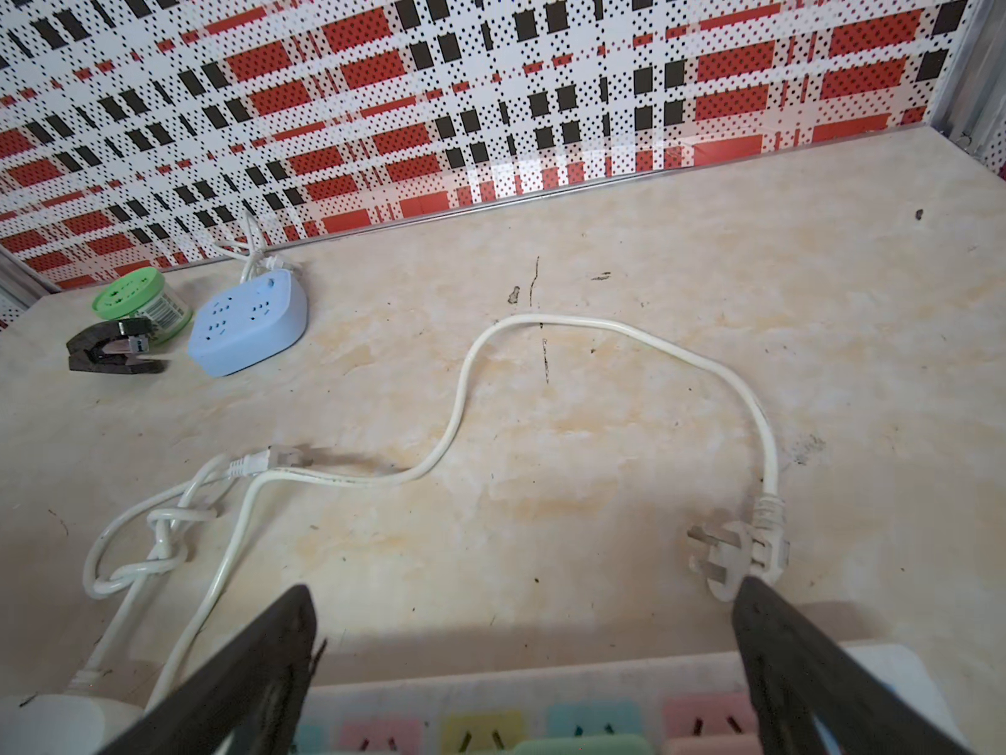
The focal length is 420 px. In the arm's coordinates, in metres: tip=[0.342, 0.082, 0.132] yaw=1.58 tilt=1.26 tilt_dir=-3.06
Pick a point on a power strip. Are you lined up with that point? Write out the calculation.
Power strip: pixel (494, 687)
Where the gripper would land, going straight down: (569, 694)
Offset right in the image ≈ -0.029 m
Offset up in the image ≈ 0.003 m
Image right, in the arm's axes = (cos(yaw), sin(yaw)) = (cos(1.58), sin(1.58)) = (-0.009, 1.000)
Image up, in the arm's axes = (-sin(yaw), cos(yaw)) = (-1.000, -0.009)
Move = offset right * image right + offset up * image up = -0.029 * (-0.009, 1.000) + 0.003 * (-1.000, -0.009) = (-0.003, -0.029) m
Target = tip + move = (0.342, 0.082) + (-0.003, -0.029) = (0.339, 0.053) m
Length of the move = sqrt((-0.003)^2 + (-0.029)^2) = 0.029 m
Lined up (within 0.02 m)? 0.029 >= 0.02, so no
